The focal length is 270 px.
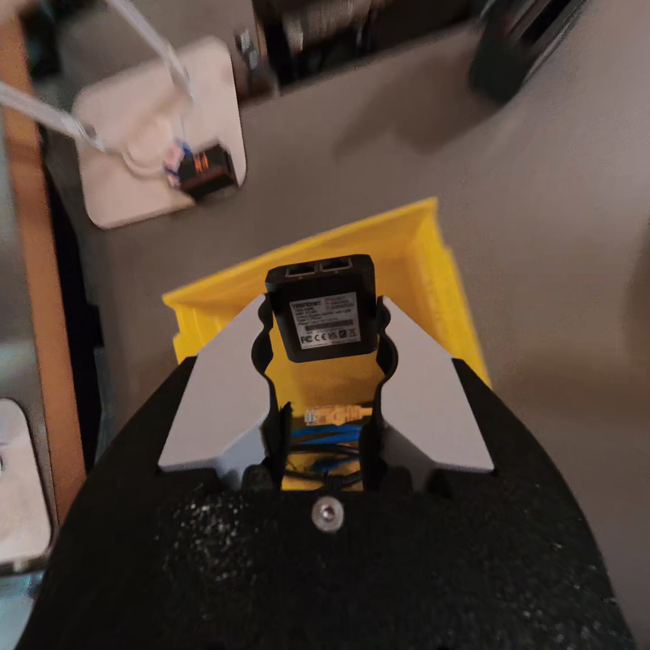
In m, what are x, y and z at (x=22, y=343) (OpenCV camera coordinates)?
(-0.327, 0.020, 0.295)

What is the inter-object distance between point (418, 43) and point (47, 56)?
1.585 ft

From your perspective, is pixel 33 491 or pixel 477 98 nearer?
pixel 477 98

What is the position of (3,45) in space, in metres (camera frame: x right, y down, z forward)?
(-0.356, -0.308, 0.301)

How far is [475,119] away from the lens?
258 mm

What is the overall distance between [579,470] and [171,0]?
26.07 inches

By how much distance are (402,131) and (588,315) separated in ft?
0.806

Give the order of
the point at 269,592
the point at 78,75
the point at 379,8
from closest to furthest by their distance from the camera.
the point at 269,592 < the point at 379,8 < the point at 78,75

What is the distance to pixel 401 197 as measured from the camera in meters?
0.275

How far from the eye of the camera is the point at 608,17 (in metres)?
0.233

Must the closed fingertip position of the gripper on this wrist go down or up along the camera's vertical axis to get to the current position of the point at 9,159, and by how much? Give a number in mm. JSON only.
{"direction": "up", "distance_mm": 162}

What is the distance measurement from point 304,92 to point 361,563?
379 mm

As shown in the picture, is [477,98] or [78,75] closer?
[477,98]

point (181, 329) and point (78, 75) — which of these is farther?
point (78, 75)

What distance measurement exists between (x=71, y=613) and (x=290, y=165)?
337 mm

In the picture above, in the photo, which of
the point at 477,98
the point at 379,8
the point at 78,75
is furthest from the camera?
the point at 78,75

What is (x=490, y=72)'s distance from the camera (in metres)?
0.230

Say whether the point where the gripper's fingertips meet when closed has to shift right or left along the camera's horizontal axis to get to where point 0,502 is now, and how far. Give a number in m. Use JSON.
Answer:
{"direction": "left", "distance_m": 0.354}

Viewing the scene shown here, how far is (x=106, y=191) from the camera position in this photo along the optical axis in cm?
34.5

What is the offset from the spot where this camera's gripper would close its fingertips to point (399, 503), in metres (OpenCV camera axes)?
(0.014, 0.049, -0.101)

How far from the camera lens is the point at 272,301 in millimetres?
133

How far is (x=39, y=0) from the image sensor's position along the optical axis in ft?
1.131

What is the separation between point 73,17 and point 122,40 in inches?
3.57

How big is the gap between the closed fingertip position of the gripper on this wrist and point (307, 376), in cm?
16.5

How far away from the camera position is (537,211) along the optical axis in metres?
0.250

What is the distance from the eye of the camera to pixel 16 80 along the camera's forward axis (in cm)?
30.7

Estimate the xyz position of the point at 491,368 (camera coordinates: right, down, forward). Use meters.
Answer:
(0.161, 0.042, 0.263)
